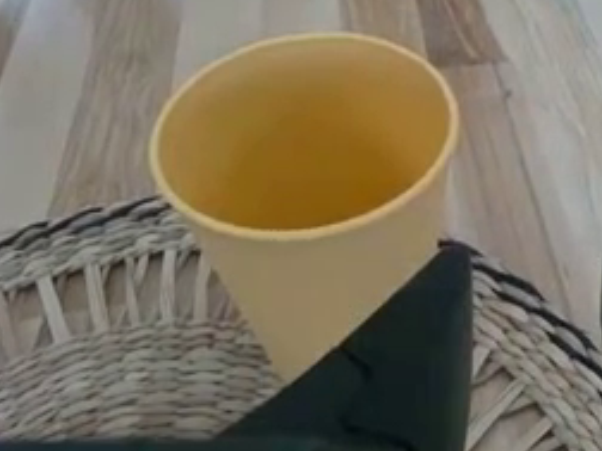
1. Which one is less deep in the scene, the point at (75, 141) or the point at (459, 165)? Return JSON.
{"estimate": "point at (459, 165)"}
2. I want to know how far the point at (467, 277) is from the point at (29, 192). Give it in centimetres. Return JSON.
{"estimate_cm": 30.5}
3. The point at (309, 41) and the point at (29, 192): how much farther off is the second one? Give it in centimetres. Return JSON.
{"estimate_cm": 14.2}
4. Measure the point at (103, 58) to the point at (459, 165), straight line. Give it in centimetres. Return JSON.
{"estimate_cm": 20.0}
5. Roughly how far is the point at (41, 161) from the point at (75, 141) in the actual scene? Give it in centimetres. Return JSON.
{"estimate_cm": 1.6}
6. the depth at the point at (103, 58)? Give it in centimetres. Return JSON.
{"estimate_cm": 42.3}
7. Guess how far the point at (41, 161) is from the lens. Give it in centimetres. Return JSON.
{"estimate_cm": 38.1}
